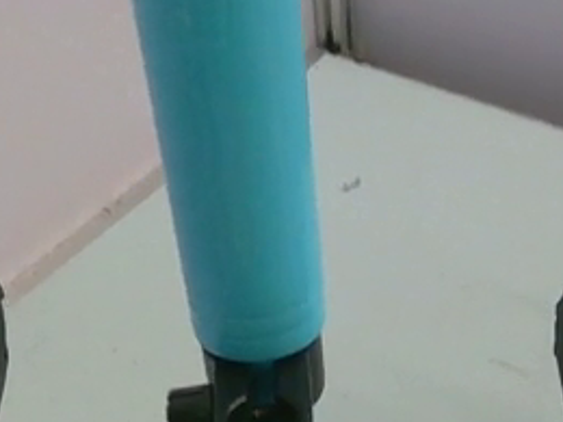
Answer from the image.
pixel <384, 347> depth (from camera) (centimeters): 60.2
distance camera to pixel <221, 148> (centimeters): 19.0
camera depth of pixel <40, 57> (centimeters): 64.2
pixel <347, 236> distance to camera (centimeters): 68.6
